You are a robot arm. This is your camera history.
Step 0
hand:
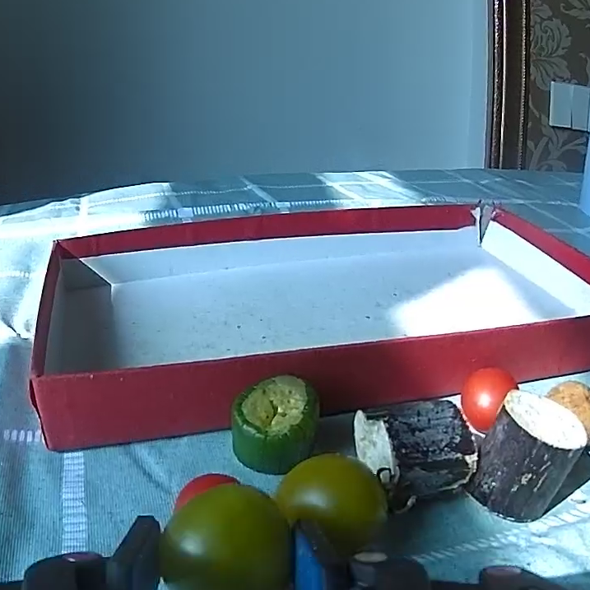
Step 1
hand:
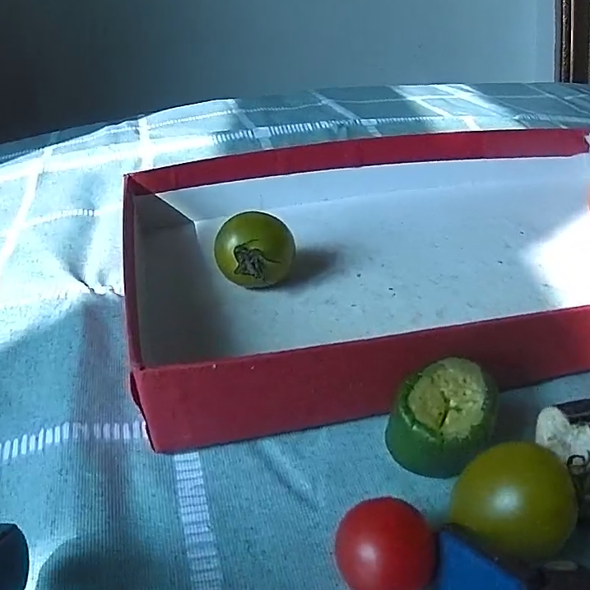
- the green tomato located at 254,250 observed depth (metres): 0.246
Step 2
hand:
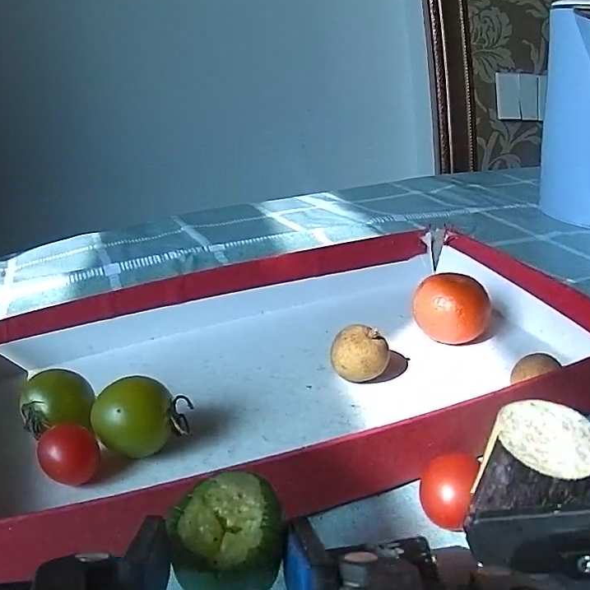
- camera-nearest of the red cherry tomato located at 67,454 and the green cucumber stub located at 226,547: green cucumber stub
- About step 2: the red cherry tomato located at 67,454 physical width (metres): 0.027
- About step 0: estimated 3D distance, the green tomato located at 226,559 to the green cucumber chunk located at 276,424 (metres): 0.083
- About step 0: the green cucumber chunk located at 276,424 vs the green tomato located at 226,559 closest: green tomato
